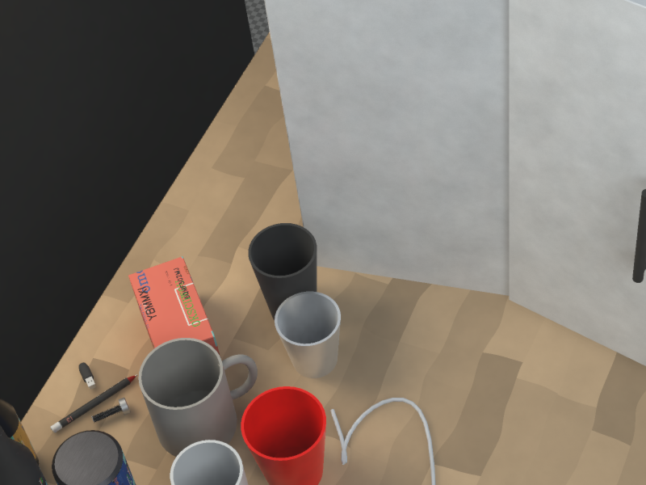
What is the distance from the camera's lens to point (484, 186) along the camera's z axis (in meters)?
1.605

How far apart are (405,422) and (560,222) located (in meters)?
0.283

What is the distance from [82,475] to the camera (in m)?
1.529

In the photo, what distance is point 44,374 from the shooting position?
7.643 feet

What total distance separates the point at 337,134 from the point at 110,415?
16.13 inches

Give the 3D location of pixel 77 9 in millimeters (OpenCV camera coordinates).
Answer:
(-347, -329, 2122)

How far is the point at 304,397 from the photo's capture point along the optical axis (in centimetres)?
158.1

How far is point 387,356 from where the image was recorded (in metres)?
1.714

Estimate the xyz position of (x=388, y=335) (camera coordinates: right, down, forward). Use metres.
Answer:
(0.076, 0.107, 1.731)

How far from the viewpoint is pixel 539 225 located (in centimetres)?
160.0

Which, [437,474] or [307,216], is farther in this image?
[307,216]

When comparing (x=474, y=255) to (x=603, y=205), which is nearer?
(x=603, y=205)

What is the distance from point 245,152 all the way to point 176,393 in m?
0.372

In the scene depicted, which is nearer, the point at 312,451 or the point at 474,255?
the point at 312,451

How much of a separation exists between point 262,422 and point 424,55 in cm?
42.8

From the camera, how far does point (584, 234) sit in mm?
1563

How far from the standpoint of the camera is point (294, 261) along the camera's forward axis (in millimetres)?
1741
